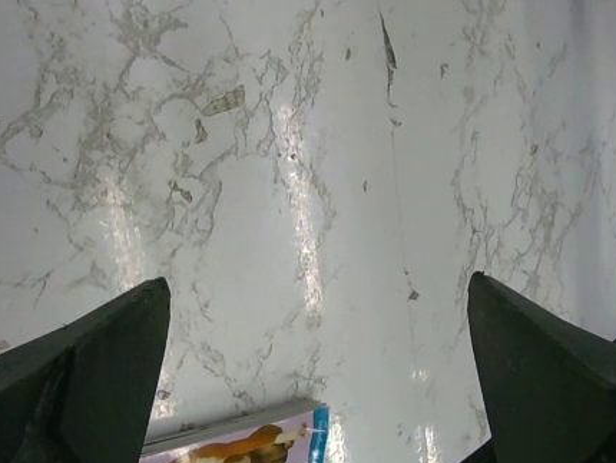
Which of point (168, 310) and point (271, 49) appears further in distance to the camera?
point (271, 49)

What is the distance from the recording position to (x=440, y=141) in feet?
1.25

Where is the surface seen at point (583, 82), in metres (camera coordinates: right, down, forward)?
(0.245, -0.132, 0.486)

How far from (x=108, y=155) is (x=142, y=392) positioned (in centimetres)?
15.0

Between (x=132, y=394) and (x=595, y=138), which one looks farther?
(x=595, y=138)

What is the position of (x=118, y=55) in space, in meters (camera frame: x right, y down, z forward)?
(-0.083, -0.077, 0.246)

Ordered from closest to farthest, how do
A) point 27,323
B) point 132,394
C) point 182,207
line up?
point 132,394 → point 27,323 → point 182,207

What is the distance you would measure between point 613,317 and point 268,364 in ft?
1.42

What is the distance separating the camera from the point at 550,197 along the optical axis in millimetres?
475

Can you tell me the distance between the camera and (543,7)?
435 millimetres

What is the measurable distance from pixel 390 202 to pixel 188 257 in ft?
0.46

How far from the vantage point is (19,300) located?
0.23m

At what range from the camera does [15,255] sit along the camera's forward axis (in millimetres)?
232

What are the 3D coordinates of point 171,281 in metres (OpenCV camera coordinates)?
(-0.066, 0.024, 0.275)

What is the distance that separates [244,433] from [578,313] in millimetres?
378

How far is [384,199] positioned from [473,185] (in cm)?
9.1

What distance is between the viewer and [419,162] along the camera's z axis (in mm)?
370

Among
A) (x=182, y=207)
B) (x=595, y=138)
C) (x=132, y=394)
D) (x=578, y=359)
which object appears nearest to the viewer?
(x=578, y=359)

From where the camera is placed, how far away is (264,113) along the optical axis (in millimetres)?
294

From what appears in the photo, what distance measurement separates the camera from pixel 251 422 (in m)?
0.30

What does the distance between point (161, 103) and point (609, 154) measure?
45.1 cm

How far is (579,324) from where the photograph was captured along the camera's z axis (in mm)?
534

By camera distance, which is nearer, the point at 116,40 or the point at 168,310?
the point at 168,310
